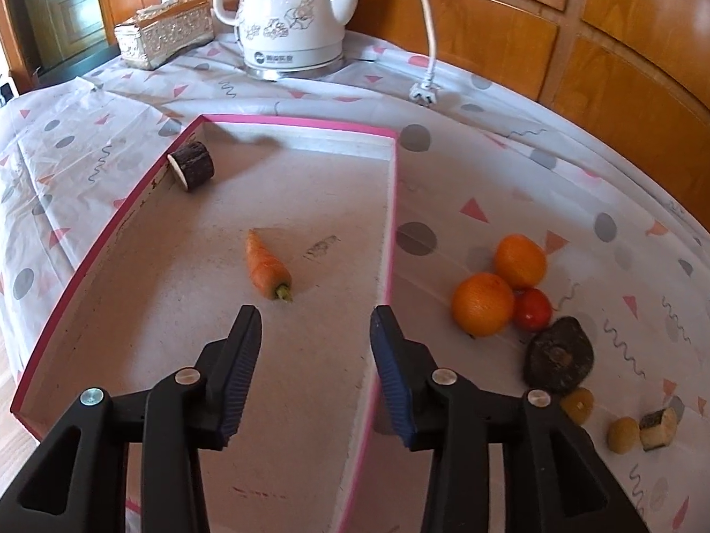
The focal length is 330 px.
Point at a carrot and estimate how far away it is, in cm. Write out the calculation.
Location: (267, 265)
Opposite edges: (251, 281), (278, 258)
Size in pixels = √((278 - 251)² + (281 - 258)²) = 35 px
Actual size ≈ 2.1 cm
Distance = focal length × actual size / size in pixels = 330 × 2.1 / 35 = 19.8 cm
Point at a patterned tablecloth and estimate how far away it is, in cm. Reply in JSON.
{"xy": [590, 195], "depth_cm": 24.3}
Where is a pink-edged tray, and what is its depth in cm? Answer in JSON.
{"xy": [108, 243], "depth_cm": 19.9}
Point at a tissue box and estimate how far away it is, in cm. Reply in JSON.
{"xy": [164, 34], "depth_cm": 47.7}
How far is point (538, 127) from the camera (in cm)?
32.4
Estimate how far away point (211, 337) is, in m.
0.178
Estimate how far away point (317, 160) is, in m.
0.283
